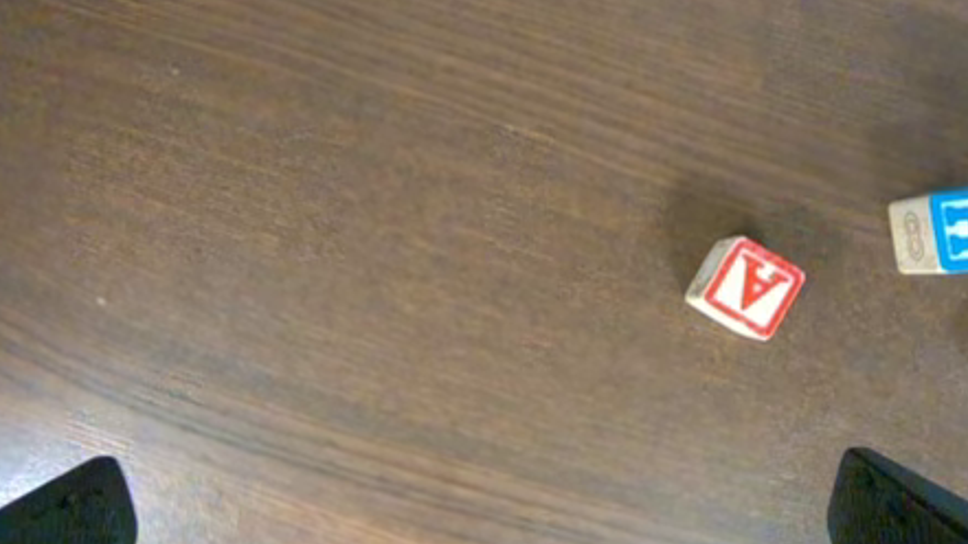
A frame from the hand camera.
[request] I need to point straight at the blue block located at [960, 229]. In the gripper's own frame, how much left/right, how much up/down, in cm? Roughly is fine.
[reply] Right 18cm, down 4cm
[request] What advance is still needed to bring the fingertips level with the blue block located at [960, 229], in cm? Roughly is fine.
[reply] 17cm
